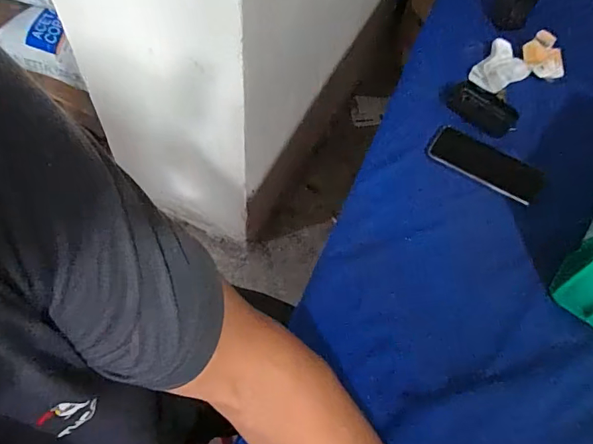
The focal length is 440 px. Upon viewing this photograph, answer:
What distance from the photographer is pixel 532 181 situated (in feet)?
2.104

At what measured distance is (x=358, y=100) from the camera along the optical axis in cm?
164.4

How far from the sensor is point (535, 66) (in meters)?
0.772

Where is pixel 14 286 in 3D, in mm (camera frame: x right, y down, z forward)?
(-106, 24, 167)

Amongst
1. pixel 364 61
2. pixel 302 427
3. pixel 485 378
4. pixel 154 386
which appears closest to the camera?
pixel 154 386

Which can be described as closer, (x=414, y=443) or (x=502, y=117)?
(x=414, y=443)

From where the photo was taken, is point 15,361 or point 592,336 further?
point 592,336

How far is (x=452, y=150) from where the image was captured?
67.2 cm

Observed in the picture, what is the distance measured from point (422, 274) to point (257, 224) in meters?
0.910

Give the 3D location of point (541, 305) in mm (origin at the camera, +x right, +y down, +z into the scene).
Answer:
(299, 102, 543)

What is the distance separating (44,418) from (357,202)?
45.1 cm

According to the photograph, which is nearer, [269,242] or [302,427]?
[302,427]

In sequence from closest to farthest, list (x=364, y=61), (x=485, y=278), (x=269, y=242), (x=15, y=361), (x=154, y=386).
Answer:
(x=15, y=361)
(x=154, y=386)
(x=485, y=278)
(x=269, y=242)
(x=364, y=61)

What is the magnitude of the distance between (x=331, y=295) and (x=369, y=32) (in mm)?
1324

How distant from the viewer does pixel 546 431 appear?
46.1cm

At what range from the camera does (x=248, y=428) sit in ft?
1.038

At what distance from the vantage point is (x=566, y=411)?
473 mm

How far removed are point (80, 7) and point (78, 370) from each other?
2.948ft

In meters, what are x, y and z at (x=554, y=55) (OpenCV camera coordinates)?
(0.448, -0.289, 0.774)

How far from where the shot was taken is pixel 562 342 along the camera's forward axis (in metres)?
0.517

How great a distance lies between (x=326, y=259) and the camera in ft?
1.821

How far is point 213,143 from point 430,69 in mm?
546

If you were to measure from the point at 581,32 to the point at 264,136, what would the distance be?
735mm
